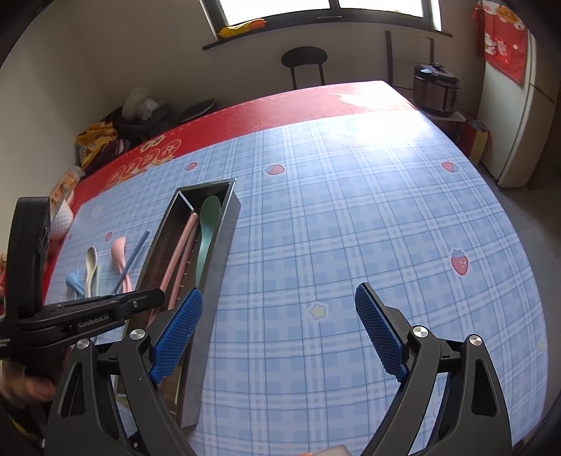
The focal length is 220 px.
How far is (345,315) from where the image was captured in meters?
0.177

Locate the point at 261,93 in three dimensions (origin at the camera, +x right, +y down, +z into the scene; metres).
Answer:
(-0.088, -0.816, 1.077)

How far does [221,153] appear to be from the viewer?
37.8 centimetres

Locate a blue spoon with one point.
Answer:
[73,282]

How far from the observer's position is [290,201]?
0.267m

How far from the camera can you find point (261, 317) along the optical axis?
195 millimetres

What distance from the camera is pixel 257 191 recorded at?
0.292 m

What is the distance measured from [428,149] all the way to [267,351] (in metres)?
0.355

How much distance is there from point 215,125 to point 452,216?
1.681 feet

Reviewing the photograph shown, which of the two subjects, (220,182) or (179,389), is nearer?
(179,389)

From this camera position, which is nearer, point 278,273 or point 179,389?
point 179,389

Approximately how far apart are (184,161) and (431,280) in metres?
0.458

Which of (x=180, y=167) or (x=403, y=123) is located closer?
(x=403, y=123)

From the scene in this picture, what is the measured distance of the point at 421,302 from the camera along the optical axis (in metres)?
0.161

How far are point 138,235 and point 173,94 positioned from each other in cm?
116.5

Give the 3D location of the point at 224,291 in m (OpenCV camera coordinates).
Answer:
(-0.056, 0.062, 0.219)

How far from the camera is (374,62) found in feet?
2.935

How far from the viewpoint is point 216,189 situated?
0.265m
